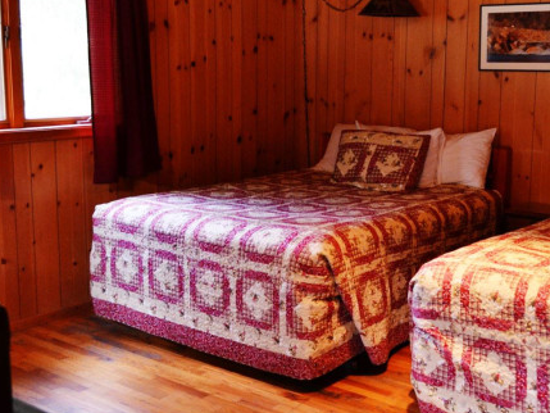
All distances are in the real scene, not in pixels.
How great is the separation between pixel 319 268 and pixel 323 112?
242 centimetres

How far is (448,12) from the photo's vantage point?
4.51m

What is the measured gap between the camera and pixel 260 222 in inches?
132

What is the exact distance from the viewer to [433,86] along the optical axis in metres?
4.65

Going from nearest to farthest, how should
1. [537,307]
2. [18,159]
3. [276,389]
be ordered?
1. [537,307]
2. [276,389]
3. [18,159]

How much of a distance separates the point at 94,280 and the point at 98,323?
27cm

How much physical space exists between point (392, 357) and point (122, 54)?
82.3 inches

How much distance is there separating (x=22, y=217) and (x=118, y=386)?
1.11 meters

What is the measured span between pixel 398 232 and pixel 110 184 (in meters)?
1.70

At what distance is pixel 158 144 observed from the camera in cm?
437

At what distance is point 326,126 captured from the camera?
5245 millimetres

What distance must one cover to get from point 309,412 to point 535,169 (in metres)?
2.15

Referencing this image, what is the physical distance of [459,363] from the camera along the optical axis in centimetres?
262

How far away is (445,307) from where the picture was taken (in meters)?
2.64

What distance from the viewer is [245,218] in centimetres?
345

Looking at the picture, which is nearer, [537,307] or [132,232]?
[537,307]

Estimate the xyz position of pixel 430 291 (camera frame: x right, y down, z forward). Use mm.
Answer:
(555, 305, 2680)

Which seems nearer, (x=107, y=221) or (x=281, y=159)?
(x=107, y=221)

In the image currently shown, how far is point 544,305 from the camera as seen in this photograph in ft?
7.90

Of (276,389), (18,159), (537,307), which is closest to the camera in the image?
(537,307)

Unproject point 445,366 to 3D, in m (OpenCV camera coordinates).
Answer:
(0.61, 0.57, 2.67)

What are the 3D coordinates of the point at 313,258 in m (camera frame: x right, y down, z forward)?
(0.15, 0.21, 3.01)

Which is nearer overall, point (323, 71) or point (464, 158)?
point (464, 158)
